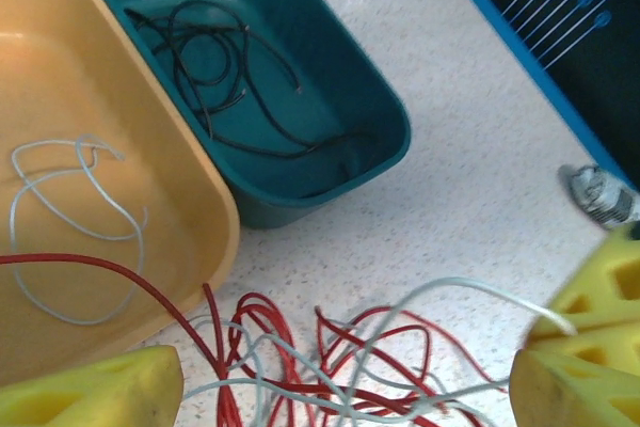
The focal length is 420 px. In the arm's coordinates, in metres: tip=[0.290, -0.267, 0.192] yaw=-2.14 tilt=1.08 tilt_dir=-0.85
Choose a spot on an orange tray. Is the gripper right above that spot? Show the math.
Orange tray: at (75, 79)
Spot straight below the gripper: (201, 424)
Offset right in the picture ≈ -0.122 m
Offset up in the picture ≈ 0.204 m
Picture right, in the arm's axes = (cos(yaw), sin(yaw)) = (cos(-2.14), sin(-2.14)) = (-0.539, -0.842)
Picture up, in the arm's axes = (-sin(yaw), cos(yaw)) = (0.842, -0.539)
Move = offset right * picture right + offset up * picture up = -0.122 * (-0.539, -0.842) + 0.204 * (0.842, -0.539) = (0.238, -0.007) m
Goal = tip + move = (0.290, -0.267) + (0.238, -0.007) = (0.528, -0.274) m
Distance to move = sqrt(0.238^2 + (-0.007)^2) = 0.238 m
Lined up (within 0.02 m)? 0.238 >= 0.02, so no
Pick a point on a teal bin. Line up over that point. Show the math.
Teal bin: at (298, 120)
Spot straight below the gripper: (201, 424)
Offset right in the picture ≈ 0.038 m
Offset up in the picture ≈ 0.234 m
Picture right, in the arm's axes = (cos(yaw), sin(yaw)) = (cos(-2.14), sin(-2.14)) = (-0.539, -0.842)
Picture up, in the arm's axes = (-sin(yaw), cos(yaw)) = (0.842, -0.539)
Move = offset right * picture right + offset up * picture up = 0.038 * (-0.539, -0.842) + 0.234 * (0.842, -0.539) = (0.177, -0.158) m
Goal = tip + move = (0.290, -0.267) + (0.177, -0.158) = (0.467, -0.425) m
Distance to move = sqrt(0.177^2 + (-0.158)^2) = 0.237 m
Already lined up (within 0.02 m)? 0.237 >= 0.02, so no
